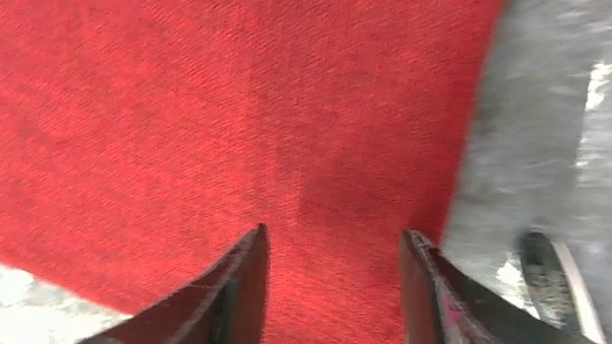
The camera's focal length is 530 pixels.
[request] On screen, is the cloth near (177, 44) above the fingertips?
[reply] yes
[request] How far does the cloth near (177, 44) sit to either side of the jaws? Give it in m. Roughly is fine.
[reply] left by 0.05 m
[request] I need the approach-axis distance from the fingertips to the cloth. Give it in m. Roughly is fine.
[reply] about 0.05 m
